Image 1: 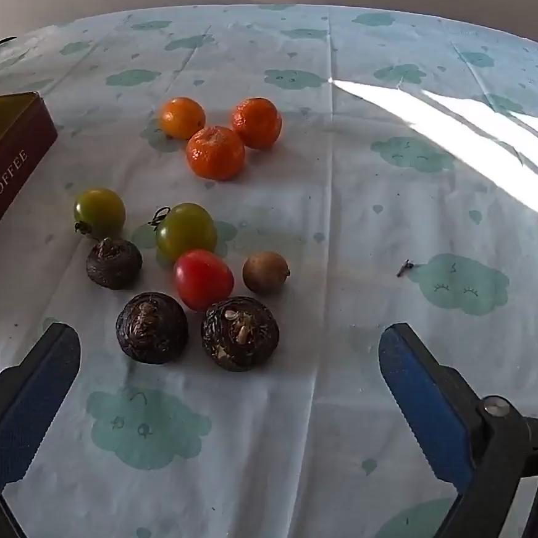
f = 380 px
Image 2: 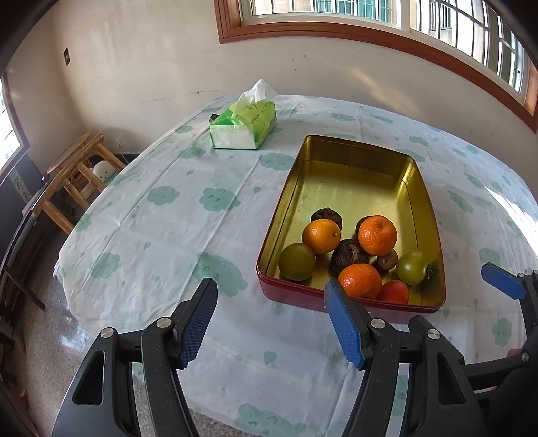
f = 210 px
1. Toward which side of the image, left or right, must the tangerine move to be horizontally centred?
left
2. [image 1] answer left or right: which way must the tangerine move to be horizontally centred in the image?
right
